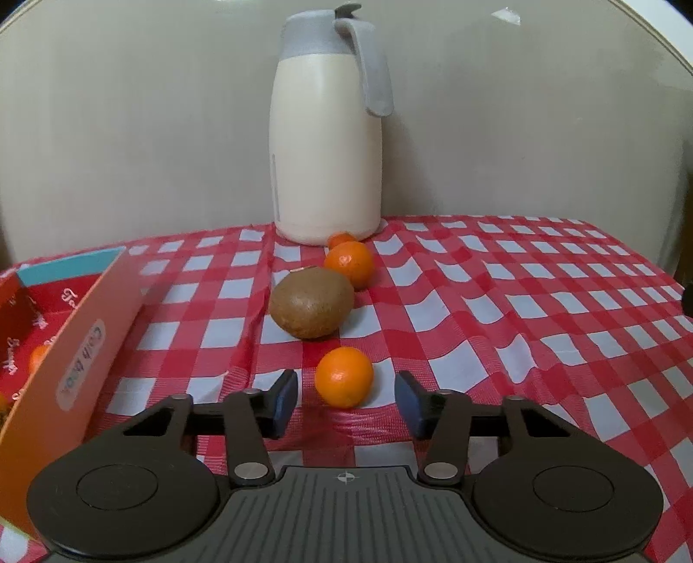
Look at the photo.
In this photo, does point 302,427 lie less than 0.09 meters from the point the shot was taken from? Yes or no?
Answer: no
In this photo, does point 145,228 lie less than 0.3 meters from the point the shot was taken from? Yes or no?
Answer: no
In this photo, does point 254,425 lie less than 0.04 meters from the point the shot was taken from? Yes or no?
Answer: no
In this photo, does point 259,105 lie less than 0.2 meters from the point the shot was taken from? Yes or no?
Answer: no
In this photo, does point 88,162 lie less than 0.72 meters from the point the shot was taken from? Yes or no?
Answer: yes
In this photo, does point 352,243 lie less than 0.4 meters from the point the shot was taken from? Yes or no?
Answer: yes
